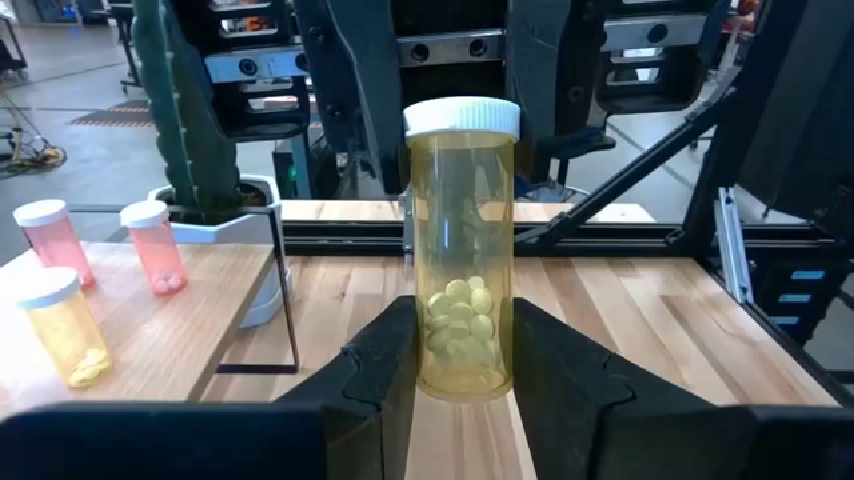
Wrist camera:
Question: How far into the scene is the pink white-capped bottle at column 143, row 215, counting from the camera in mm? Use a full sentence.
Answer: From the lens, the pink white-capped bottle at column 143, row 215 is about 276 mm away.

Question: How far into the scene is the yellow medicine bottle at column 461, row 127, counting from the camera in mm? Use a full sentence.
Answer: From the lens, the yellow medicine bottle at column 461, row 127 is about 93 mm away.

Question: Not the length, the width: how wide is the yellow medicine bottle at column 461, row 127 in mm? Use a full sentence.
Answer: The span of the yellow medicine bottle at column 461, row 127 from edge to edge is 23 mm.

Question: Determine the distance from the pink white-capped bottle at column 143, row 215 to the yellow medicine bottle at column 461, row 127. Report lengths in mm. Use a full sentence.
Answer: The segment joining the pink white-capped bottle at column 143, row 215 and the yellow medicine bottle at column 461, row 127 has a length of 265 mm.

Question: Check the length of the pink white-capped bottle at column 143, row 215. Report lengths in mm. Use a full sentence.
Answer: A ruler laid along the pink white-capped bottle at column 143, row 215 would read about 66 mm.

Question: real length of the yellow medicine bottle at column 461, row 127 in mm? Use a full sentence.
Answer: The estimate for the length of the yellow medicine bottle at column 461, row 127 is 66 mm.

